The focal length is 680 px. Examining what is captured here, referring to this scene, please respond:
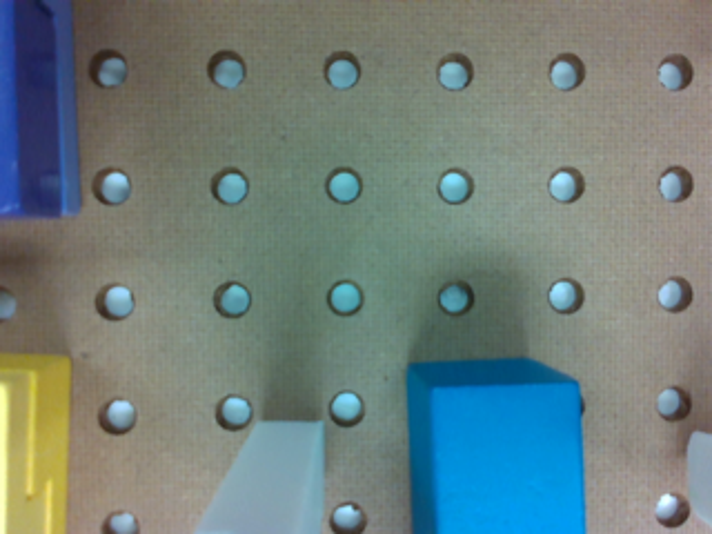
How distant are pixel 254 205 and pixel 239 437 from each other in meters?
0.052

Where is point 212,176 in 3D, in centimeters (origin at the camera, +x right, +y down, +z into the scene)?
(-3.2, -2.0, 15.1)

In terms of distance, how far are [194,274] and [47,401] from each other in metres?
0.039

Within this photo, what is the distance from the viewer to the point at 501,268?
6.14 inches

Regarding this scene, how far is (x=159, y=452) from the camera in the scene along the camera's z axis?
153 millimetres

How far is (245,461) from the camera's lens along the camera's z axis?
127 millimetres

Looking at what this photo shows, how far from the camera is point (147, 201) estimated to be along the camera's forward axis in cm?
15.1

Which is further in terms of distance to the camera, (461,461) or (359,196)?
(359,196)

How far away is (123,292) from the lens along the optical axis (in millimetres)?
153

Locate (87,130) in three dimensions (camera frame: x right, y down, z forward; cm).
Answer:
(-5.9, -2.9, 14.9)

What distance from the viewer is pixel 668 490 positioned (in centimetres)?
16.0

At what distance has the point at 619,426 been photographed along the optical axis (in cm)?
15.9

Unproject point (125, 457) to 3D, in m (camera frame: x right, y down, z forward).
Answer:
(-0.051, 0.042, 0.152)

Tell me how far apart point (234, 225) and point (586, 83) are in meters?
0.085

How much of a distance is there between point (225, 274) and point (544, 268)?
72mm

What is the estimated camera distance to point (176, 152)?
0.494 feet

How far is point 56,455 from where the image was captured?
144 mm

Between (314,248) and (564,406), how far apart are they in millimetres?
62

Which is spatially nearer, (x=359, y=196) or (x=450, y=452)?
(x=450, y=452)

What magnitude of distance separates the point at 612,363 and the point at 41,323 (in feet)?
0.421

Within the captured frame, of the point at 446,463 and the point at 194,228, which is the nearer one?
the point at 446,463
